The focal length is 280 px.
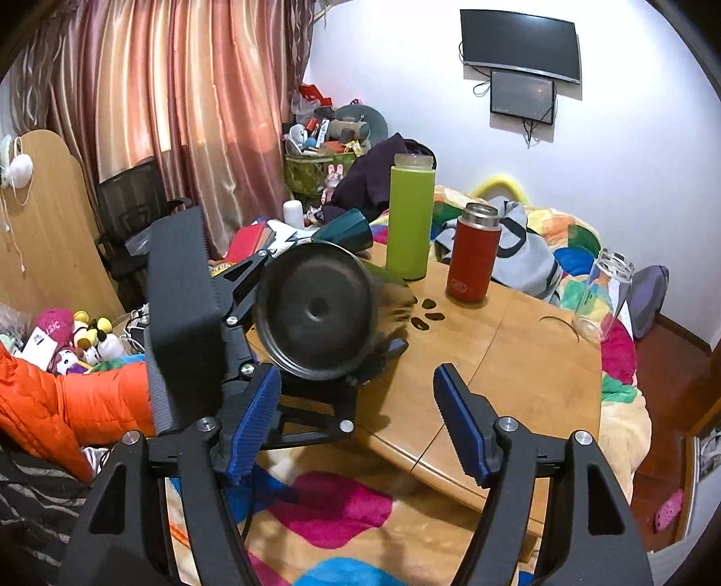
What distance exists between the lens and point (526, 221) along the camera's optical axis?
608 millimetres

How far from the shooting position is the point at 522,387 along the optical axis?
0.23 metres

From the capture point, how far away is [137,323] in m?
0.63

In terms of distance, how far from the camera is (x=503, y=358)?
0.27 meters

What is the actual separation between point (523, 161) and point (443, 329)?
1633mm

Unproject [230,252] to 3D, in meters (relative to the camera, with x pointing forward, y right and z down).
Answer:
(0.963, -0.465, -0.177)

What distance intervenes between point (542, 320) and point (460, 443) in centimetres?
33.8

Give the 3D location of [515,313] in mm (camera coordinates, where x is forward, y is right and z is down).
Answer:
(337, 222, 20)

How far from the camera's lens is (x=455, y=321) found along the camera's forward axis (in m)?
0.32

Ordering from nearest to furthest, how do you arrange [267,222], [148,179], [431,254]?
[431,254], [267,222], [148,179]

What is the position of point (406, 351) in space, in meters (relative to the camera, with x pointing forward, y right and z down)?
(0.282, 0.054, 0.054)

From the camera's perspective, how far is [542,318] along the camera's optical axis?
32.8 cm

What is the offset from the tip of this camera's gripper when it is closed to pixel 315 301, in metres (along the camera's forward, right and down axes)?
(0.018, -0.021, -0.035)

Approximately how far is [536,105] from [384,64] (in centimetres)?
109.4

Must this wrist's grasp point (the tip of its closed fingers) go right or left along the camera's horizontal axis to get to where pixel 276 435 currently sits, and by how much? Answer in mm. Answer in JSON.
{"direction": "left", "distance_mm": 42}

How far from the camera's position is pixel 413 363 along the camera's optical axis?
0.27m

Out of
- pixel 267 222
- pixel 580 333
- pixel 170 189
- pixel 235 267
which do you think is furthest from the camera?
pixel 170 189

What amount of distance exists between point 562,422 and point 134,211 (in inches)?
75.39

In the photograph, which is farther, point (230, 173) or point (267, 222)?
point (230, 173)

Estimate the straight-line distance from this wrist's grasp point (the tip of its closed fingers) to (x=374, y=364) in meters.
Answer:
0.04

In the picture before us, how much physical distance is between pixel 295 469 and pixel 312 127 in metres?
2.20

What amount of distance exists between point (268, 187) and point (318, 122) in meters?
0.65

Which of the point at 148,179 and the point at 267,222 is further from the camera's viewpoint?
the point at 148,179

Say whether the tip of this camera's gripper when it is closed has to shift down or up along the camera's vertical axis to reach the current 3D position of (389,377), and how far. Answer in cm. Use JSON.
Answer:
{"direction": "down", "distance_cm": 3.6}

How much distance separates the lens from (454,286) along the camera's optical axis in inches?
14.12

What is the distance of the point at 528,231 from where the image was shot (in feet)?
1.97

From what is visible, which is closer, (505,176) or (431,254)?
(431,254)
